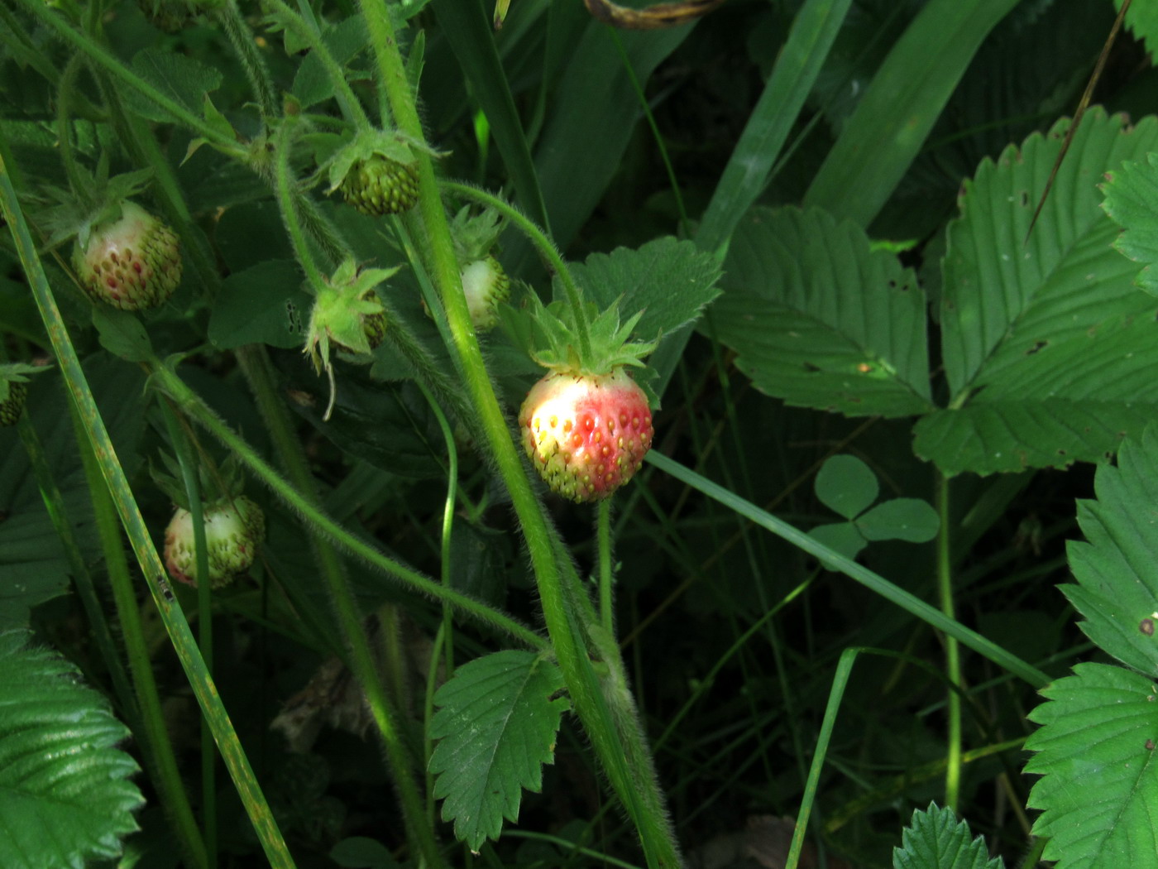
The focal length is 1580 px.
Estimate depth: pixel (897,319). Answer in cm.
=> 20.4cm or so.
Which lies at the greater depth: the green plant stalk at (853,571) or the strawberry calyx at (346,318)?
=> The green plant stalk sits farther back.
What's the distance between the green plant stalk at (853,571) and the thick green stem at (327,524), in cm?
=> Estimated: 5.4cm.
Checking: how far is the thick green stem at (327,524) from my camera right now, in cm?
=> I'd estimate 15.8cm.
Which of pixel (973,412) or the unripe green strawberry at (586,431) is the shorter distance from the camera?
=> The unripe green strawberry at (586,431), it seems.
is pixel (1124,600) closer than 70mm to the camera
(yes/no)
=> no
